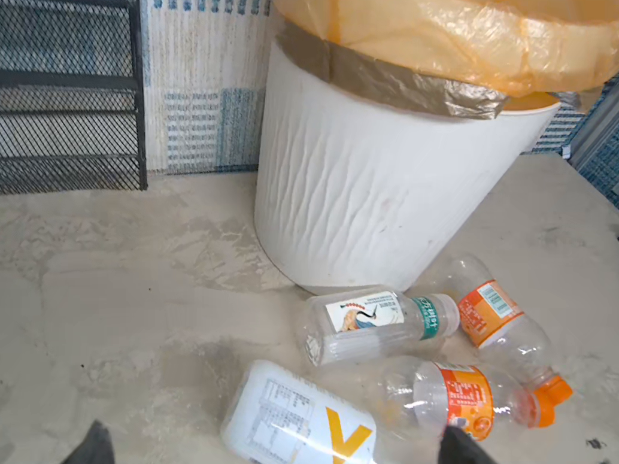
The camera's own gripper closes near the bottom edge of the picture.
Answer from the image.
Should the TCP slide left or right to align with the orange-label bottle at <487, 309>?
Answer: right
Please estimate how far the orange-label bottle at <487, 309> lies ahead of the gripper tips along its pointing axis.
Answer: 0.254m
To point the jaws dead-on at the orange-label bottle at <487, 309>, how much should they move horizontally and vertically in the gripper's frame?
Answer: right: 0.215m, down: 0.171m
